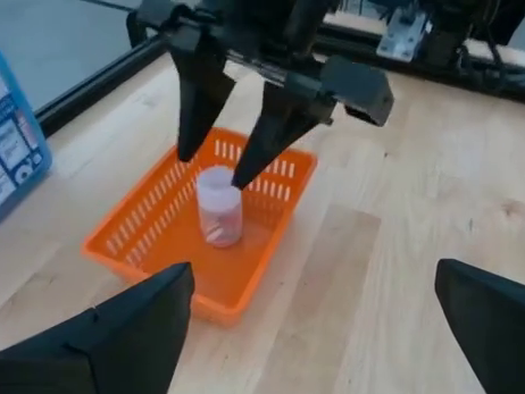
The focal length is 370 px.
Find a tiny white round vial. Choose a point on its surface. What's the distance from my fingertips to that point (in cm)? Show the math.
Where the fingertips would meet: at (316, 272), depth ≈ 11.0 cm
Tiny white round vial: at (217, 194), depth ≈ 26.3 cm
Forward = object depth − fingertip depth = 26.3 − 11.0 = 15.3 cm
Right of the fingertips ≈ -5.6 cm
Down from the fingertips ≈ -2.9 cm
Total distance = √(forward² + right² + down²) = √(15.3² + (-5.6)² + (-2.9)²) = 16.5 cm
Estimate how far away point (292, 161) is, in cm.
30.9
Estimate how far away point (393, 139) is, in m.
0.423
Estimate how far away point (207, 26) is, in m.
0.235
